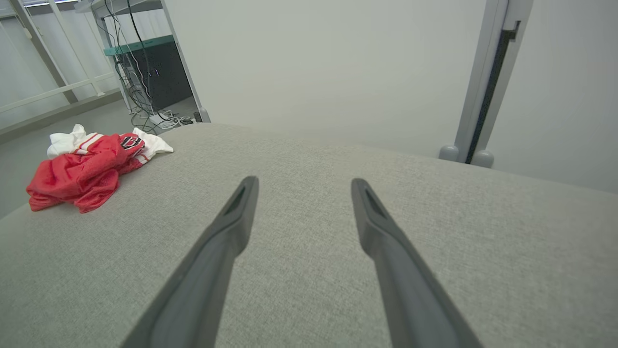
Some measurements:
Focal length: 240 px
Question: What's the camera depth reading for pixel 234,316? Use a full sentence.
Answer: The z-distance from the camera to pixel 234,316 is 169 mm.

Question: What's the camera depth reading for pixel 184,48? Use a full sentence.
Answer: The z-distance from the camera to pixel 184,48 is 899 mm.

Question: What's the camera depth reading for pixel 554,282? Use a full sentence.
Answer: The z-distance from the camera to pixel 554,282 is 158 mm.

Question: What's the camera depth reading for pixel 88,60? Use a full sentence.
Answer: The z-distance from the camera to pixel 88,60 is 2331 mm.

